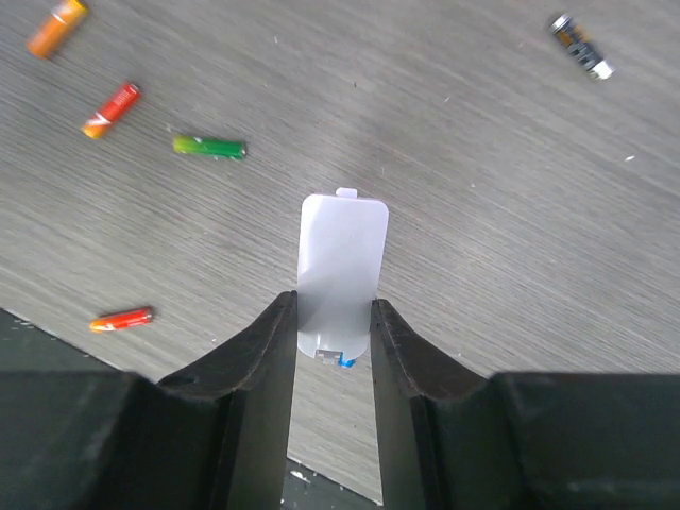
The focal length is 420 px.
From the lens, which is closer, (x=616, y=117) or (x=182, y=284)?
(x=616, y=117)

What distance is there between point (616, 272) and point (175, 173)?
0.285 metres

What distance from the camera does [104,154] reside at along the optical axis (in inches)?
10.44

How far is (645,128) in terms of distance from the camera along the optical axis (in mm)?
237

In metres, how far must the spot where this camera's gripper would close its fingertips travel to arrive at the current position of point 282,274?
0.130

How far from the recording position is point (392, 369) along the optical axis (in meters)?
0.084

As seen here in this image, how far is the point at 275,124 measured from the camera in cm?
25.3

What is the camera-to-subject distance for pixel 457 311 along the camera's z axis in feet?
0.888

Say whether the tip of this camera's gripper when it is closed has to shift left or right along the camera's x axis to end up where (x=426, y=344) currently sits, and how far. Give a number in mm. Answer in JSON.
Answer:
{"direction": "right", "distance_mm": 23}

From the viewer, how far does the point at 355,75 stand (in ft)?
0.798

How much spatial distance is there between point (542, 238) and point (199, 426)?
252 millimetres

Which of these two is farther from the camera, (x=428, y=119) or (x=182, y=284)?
(x=182, y=284)

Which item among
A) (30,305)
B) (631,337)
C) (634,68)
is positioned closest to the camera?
(634,68)

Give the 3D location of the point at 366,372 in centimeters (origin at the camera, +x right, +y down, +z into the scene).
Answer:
(1.7, 8.1, 28.6)

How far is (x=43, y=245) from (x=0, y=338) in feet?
0.269

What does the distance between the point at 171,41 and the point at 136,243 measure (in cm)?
12.9

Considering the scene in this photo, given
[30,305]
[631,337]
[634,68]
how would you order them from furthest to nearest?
[30,305]
[631,337]
[634,68]

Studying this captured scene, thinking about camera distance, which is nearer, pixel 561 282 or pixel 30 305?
pixel 561 282

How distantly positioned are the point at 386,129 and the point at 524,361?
17.6 centimetres

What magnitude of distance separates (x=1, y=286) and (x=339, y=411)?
0.256m

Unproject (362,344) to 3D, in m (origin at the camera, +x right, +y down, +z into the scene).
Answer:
(0.008, 0.033, 0.151)

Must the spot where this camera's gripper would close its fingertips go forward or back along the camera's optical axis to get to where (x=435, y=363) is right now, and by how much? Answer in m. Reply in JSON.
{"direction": "back", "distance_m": 0.063}

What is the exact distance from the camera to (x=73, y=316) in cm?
29.3

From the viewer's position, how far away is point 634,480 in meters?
0.029

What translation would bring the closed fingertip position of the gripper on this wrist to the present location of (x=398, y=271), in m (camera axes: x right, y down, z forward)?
(0.040, -0.007, 0.118)

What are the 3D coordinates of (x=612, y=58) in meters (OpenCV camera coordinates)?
(0.152, -0.110, 0.231)

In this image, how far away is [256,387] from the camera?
2.75 inches
